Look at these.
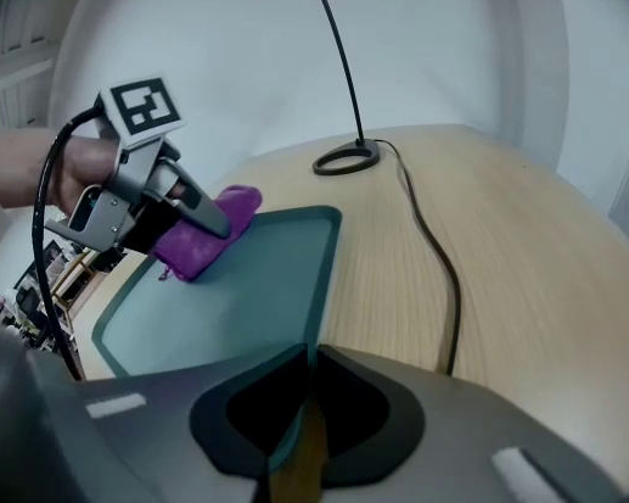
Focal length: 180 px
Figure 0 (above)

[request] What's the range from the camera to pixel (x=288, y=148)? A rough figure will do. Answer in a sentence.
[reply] In this image, the depth of pixel (x=288, y=148) is roughly 730 millimetres.
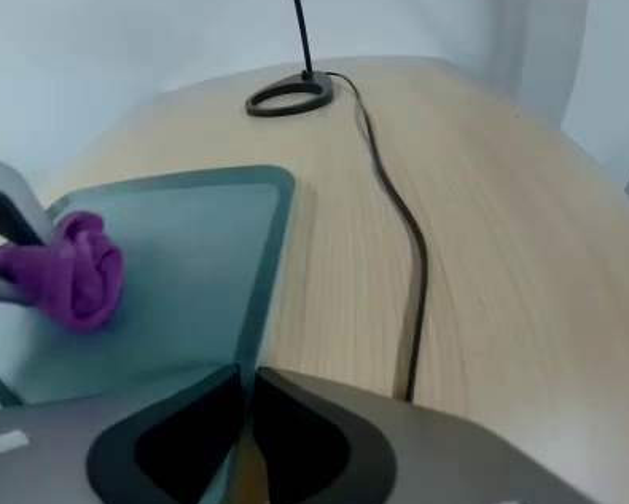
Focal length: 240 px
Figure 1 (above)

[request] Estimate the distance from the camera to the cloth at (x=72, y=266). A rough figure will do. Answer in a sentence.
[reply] The camera depth at the cloth at (x=72, y=266) is 95 millimetres.
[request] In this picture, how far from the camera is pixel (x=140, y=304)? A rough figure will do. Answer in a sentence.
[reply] Relative to the camera, pixel (x=140, y=304) sits at a depth of 127 millimetres.
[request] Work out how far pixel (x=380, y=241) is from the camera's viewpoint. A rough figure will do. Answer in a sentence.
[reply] The depth of pixel (x=380, y=241) is 158 millimetres.
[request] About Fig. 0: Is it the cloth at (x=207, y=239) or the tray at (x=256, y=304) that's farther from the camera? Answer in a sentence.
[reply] Checking the cloth at (x=207, y=239) against the tray at (x=256, y=304), the farther from the camera turns out to be the cloth.
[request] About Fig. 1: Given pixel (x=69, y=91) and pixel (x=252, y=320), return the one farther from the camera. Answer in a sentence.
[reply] Between pixel (x=69, y=91) and pixel (x=252, y=320), the more distant from the lens is pixel (x=69, y=91).
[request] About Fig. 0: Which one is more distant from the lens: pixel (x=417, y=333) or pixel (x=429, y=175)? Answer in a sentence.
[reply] Of pixel (x=417, y=333) and pixel (x=429, y=175), the more remote from the camera is pixel (x=429, y=175).
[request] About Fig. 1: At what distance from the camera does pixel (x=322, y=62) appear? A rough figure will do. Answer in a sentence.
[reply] From the lens, pixel (x=322, y=62) is about 574 millimetres away.
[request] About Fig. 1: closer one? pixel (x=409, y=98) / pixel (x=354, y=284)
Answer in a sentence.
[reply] Weighing pixel (x=409, y=98) against pixel (x=354, y=284) for camera distance, the nearer is pixel (x=354, y=284).
